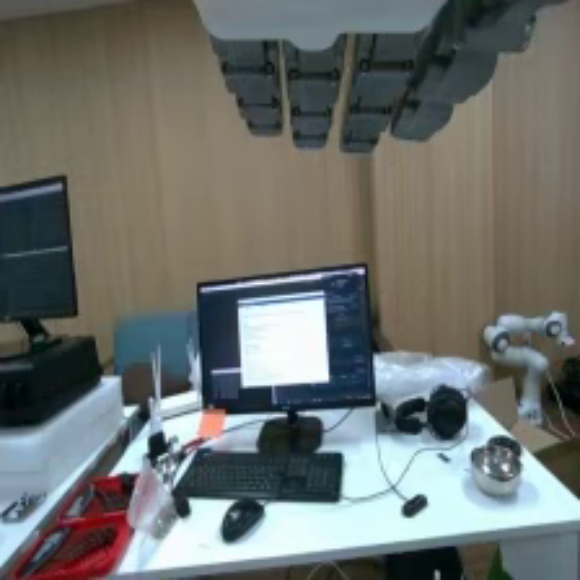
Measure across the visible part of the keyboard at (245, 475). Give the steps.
Real size ≈ 43.9 cm
Edge pixels: (185, 474), (340, 478)
Apparent size = sqrt((340 - 185)^2 + (478 - 474)^2) = 155 px
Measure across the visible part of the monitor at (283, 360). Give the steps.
Real size ≈ 53.3 cm
Edge pixels: (203, 366), (371, 354)
Apparent size = sqrt((371 - 203)^2 + (366 - 354)^2) = 168 px
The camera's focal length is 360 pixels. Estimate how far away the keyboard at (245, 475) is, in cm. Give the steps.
Distance = focal length * real size / apparent size = 360 * 43.9 / 155 = 102.0 cm
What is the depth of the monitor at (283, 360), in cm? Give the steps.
Distance = focal length * real size / apparent size = 360 * 53.3 / 168 = 114.2 cm
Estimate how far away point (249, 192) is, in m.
2.797
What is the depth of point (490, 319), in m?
2.575
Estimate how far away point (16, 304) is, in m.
1.140
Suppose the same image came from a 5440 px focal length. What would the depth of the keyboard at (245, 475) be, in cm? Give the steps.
Distance = focal length * real size / apparent size = 5440 * 43.9 / 155 = 1540.7 cm
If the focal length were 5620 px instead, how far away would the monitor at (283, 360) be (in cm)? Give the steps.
Distance = focal length * real size / apparent size = 5620 * 53.3 / 168 = 1783.0 cm
